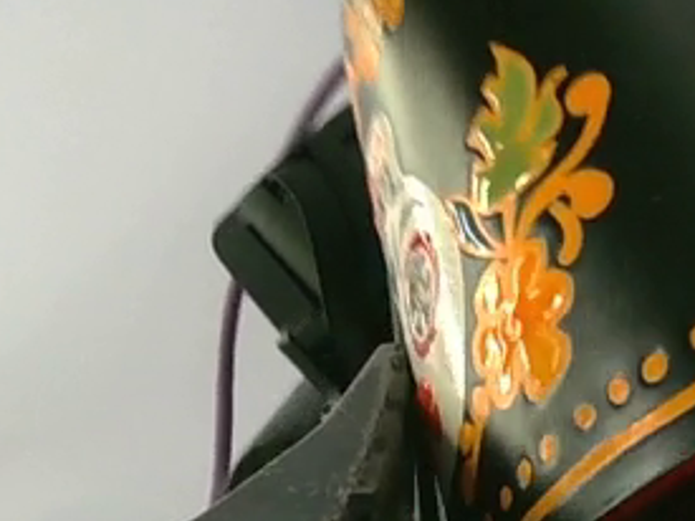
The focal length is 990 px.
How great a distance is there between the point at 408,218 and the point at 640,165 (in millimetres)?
38

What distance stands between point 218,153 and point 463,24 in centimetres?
67.3

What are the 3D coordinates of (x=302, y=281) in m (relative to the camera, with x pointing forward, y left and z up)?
(0.320, 0.013, -0.007)

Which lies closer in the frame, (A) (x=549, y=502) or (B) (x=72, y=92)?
(A) (x=549, y=502)

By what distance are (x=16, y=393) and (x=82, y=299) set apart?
0.098m

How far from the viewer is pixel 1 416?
0.856 m

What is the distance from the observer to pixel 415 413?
0.126 meters

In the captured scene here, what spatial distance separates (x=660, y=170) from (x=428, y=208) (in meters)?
0.034

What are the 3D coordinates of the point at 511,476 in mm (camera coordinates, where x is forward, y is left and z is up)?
(99, -17, -22)

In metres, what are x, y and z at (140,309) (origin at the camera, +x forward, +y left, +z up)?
(0.815, 0.160, -0.038)

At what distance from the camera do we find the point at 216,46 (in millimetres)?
772

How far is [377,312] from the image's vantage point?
0.310m

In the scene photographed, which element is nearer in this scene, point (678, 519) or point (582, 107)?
point (678, 519)

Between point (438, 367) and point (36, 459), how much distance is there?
79.6 cm

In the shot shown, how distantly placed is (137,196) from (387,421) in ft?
2.336

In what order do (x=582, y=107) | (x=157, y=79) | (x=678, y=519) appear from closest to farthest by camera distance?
(x=678, y=519) < (x=582, y=107) < (x=157, y=79)

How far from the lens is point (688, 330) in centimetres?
8.5

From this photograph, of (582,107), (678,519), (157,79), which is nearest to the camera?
(678,519)

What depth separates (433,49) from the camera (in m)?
0.124

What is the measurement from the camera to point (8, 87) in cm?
81.7

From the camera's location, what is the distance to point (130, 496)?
2.751 ft

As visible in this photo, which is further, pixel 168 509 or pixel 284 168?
pixel 168 509

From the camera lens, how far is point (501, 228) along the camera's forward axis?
0.107m
